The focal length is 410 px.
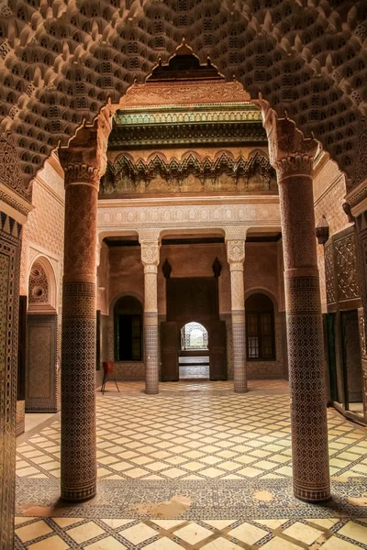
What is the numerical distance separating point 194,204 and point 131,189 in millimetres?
1324

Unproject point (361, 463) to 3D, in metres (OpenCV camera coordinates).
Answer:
(1.56, 1.65, 3.56)

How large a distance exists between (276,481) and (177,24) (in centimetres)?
325

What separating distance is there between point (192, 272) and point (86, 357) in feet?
24.8

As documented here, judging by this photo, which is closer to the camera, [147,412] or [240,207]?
[147,412]

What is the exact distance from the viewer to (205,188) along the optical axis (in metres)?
8.18

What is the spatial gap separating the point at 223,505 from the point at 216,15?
3.10 m

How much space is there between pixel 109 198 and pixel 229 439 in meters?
5.38

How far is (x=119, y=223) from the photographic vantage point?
8219 mm

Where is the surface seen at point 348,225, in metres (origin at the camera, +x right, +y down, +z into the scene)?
(2.25, -0.67, 5.55)

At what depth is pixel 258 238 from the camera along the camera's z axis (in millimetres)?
10438

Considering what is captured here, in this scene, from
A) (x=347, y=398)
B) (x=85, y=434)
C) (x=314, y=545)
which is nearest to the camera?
(x=314, y=545)

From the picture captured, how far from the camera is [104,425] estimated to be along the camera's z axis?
5344 mm

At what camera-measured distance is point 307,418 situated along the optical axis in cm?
287

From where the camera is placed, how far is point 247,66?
2566 mm

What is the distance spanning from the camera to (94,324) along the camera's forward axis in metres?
3.22

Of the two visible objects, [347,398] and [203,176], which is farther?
[203,176]

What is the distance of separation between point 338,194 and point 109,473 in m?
4.71

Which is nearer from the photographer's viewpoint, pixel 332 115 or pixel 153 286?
pixel 332 115

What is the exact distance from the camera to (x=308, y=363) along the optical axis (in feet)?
9.59

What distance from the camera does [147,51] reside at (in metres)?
2.51

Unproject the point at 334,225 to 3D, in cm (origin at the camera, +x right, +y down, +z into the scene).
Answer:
(227, -74, 612)

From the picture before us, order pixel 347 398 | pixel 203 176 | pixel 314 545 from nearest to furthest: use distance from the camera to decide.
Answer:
pixel 314 545 < pixel 347 398 < pixel 203 176
